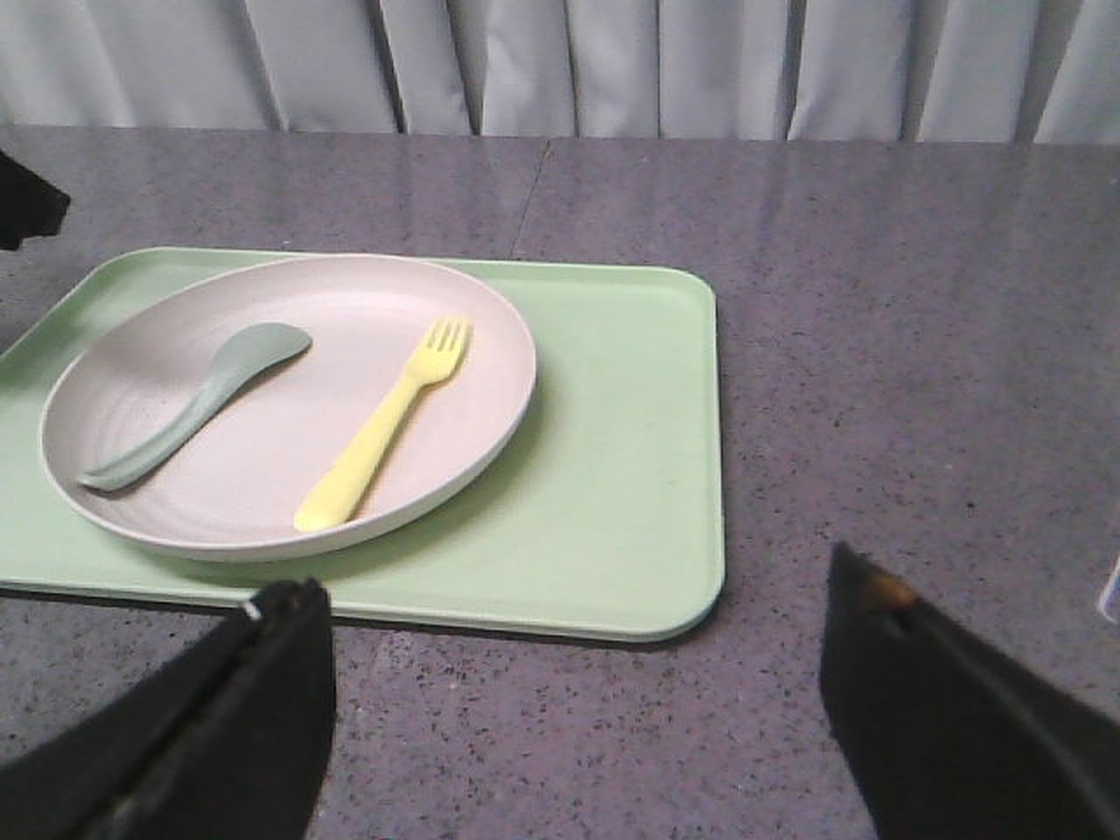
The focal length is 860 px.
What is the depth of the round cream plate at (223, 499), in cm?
37.0
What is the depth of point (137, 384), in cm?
43.7
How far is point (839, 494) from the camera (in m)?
0.380
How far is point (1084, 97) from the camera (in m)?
0.655
